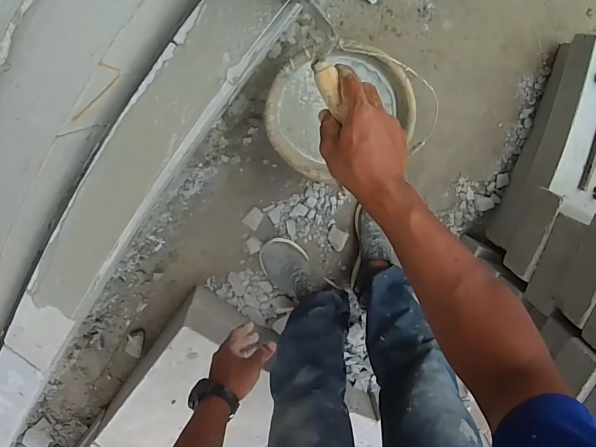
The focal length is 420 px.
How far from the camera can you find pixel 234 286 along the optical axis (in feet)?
3.483

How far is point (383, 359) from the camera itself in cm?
75.6

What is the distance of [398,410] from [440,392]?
0.078 metres

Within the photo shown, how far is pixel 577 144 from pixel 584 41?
261 mm

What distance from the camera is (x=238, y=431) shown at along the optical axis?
1.068 meters

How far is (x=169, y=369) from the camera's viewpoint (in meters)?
0.922

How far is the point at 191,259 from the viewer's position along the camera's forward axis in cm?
105.4

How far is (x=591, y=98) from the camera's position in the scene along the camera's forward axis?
76.9 cm

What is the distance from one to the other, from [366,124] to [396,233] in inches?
4.38

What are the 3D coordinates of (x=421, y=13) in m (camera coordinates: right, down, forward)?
(0.302, -0.491, 0.867)

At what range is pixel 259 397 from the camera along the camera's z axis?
1.052 m

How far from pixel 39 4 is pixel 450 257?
1.288 ft

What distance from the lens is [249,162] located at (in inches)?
38.07

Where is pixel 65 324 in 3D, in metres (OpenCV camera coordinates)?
(-0.373, 0.171, 0.587)

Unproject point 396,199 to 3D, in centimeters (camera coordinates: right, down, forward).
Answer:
(9.4, -2.2, 39.0)

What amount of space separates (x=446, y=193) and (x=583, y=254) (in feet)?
1.439

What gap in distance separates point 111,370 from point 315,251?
0.753 meters

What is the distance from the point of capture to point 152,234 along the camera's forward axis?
3.273 feet
